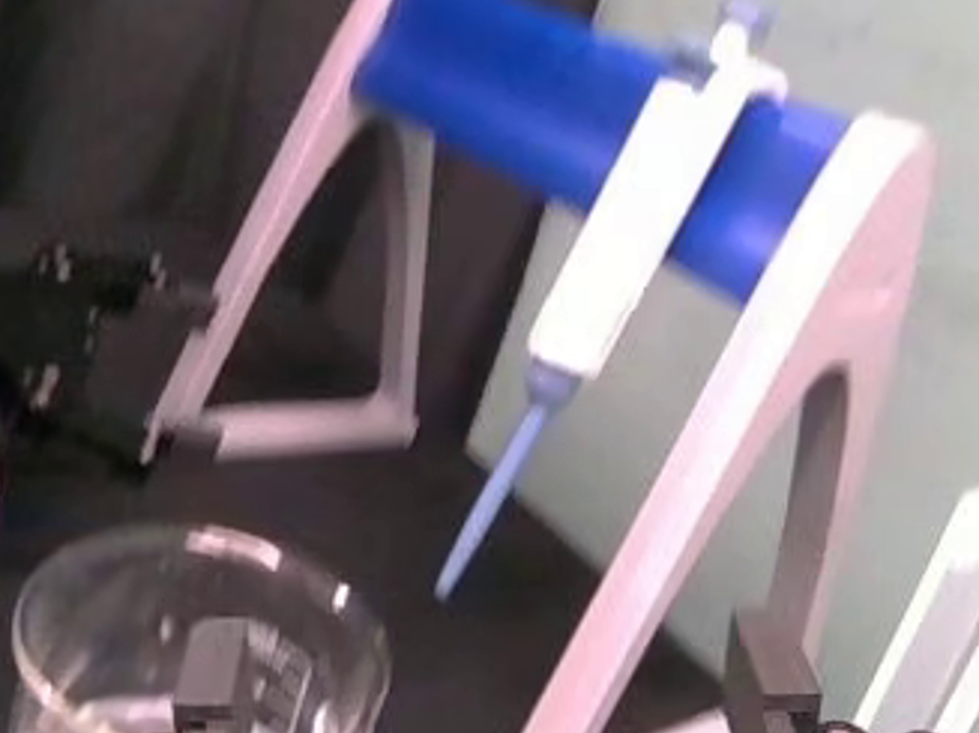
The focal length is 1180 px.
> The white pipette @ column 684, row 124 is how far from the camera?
15.7 inches
